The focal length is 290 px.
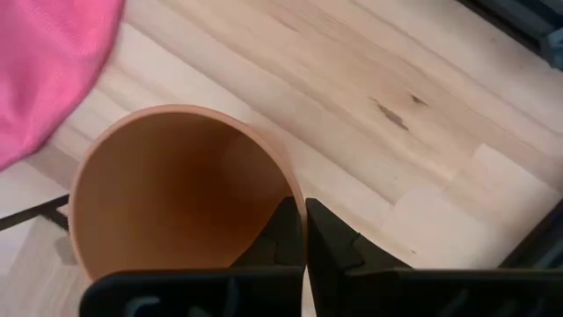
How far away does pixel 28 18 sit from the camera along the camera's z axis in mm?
191

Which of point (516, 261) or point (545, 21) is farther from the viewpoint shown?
point (516, 261)

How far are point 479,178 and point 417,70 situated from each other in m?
0.093

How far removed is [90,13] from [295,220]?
8.73 inches

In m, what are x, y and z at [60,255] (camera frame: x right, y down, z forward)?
(-0.156, 0.067, 0.201)

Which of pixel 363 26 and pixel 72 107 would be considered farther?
pixel 72 107

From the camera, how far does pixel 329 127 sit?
0.699 ft

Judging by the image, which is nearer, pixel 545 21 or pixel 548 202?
pixel 545 21

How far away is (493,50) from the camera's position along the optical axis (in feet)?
0.639

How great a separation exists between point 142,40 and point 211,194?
13.4 centimetres

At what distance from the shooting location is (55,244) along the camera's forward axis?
0.199 metres

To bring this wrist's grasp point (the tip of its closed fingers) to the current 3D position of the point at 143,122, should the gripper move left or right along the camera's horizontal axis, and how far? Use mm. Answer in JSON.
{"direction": "left", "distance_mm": 59}

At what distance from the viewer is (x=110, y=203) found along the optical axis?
11.3cm

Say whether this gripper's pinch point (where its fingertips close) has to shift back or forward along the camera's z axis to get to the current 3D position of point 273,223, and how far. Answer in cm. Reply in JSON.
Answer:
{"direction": "back", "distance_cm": 2.6}

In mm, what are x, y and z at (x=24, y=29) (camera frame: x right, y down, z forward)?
(-174, -90, 193)

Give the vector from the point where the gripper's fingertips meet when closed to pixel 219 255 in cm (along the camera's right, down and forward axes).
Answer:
(-4.2, 3.1, 3.9)

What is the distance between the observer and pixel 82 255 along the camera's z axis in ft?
0.323

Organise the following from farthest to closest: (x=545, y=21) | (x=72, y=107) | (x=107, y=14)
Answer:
(x=72, y=107) → (x=107, y=14) → (x=545, y=21)

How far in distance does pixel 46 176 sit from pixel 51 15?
0.425 ft

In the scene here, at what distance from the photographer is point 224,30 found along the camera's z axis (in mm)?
208

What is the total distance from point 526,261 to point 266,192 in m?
0.193

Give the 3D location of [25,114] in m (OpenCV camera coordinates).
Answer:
(-0.199, -0.036, 0.220)

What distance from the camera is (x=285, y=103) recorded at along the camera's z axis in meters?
0.213

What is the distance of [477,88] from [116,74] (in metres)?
0.268

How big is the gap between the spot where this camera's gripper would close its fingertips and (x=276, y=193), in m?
0.077

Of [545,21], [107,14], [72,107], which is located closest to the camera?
[545,21]

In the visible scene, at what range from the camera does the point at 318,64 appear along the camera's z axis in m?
0.206
